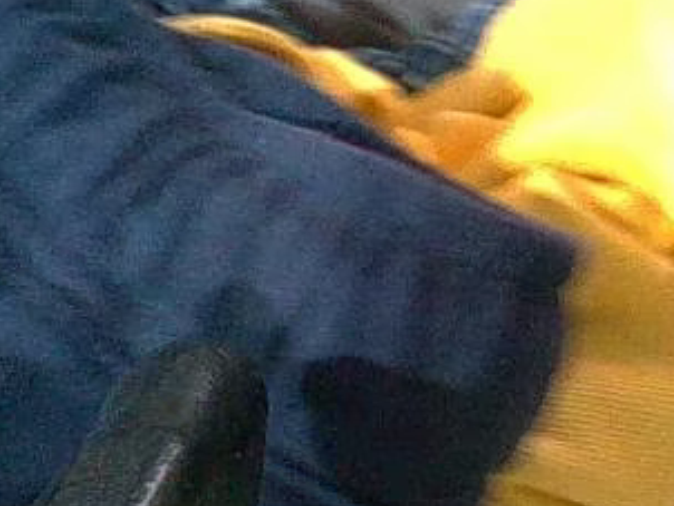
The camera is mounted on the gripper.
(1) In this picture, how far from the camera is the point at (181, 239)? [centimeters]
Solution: 13.4
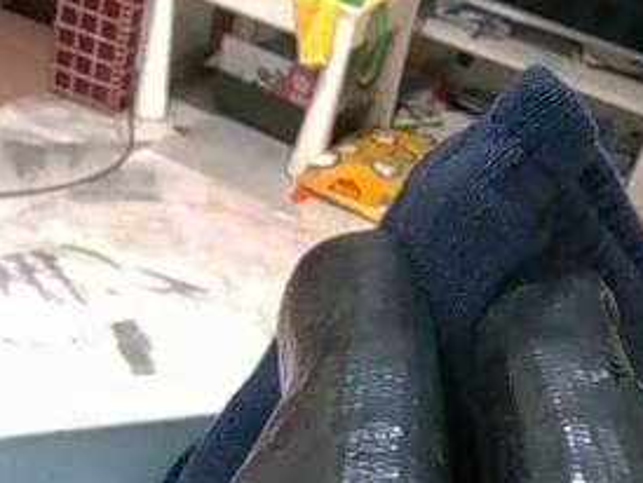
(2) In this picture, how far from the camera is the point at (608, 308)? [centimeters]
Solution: 8.3
